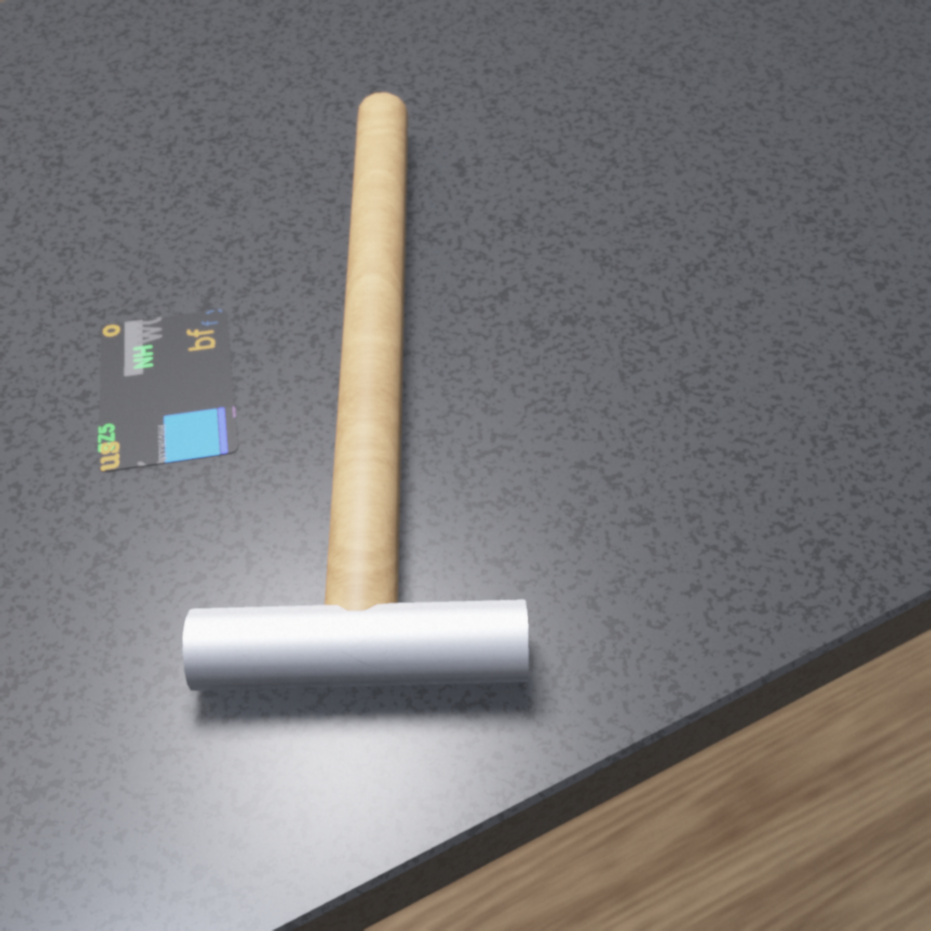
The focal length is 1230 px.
How far from the camera would you say the surface at (399,398) is? Round it. Answer in a sentence.
=> I'd say 19 inches.
Do you think the surface at (269,579) or the surface at (180,340) is closer to the camera? Answer in a sentence.
=> The surface at (269,579) is nearer.
In this photo, does the hammer seen at (364,499) lie less than 30 inches from the point the shot was taken from? (Y/N)
=> Y.
How far would I have to move to get from the surface at (905,431) to the card seen at (166,391) in a straight line? Round it. Tell me briefly.
=> Around 12 inches.
Say which is nearer to the lens: the surface at (128,386) or the surface at (10,764). Tell me briefly.
=> The surface at (10,764), it seems.
At what distance from the camera does the card seen at (166,391) appear? Round it. Tell me briefly.
=> Approximately 20 inches.
